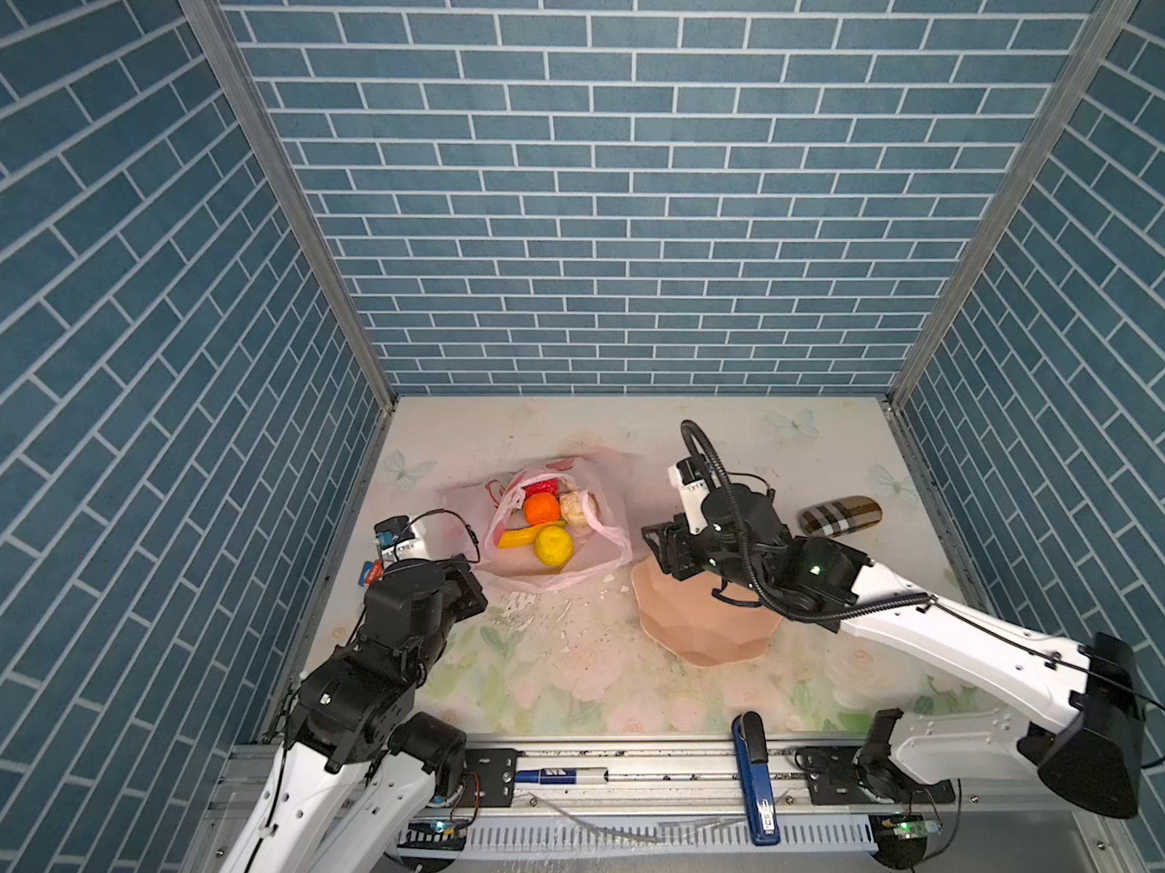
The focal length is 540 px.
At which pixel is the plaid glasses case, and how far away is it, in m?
(839, 516), 0.992 m
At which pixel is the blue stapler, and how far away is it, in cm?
(751, 732), 75.1 cm
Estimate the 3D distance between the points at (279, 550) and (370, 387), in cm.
44.5
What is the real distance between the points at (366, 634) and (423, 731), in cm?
24.4
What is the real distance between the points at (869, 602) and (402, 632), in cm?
43.4
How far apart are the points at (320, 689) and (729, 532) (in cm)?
40.4
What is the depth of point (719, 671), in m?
0.844
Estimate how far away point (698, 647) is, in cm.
85.1
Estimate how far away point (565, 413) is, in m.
1.212
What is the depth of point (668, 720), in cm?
80.4
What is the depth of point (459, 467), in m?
1.105
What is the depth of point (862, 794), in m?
0.738
